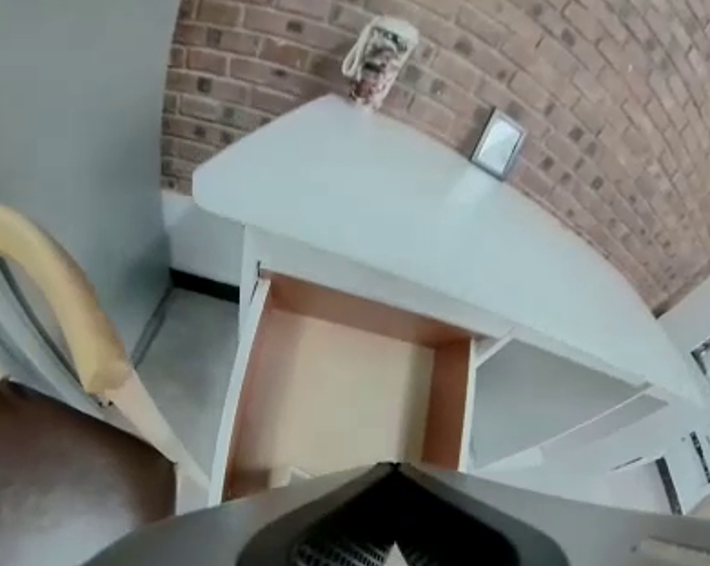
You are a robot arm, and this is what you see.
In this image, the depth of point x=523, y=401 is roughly 61.4cm.
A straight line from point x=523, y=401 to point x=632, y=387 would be 28.7cm long.
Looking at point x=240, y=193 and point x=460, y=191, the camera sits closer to point x=240, y=193.
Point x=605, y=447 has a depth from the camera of 88.1cm.
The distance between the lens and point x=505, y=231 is 34.6cm.
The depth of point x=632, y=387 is 42.6cm.
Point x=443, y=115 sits 62.6cm from the camera.
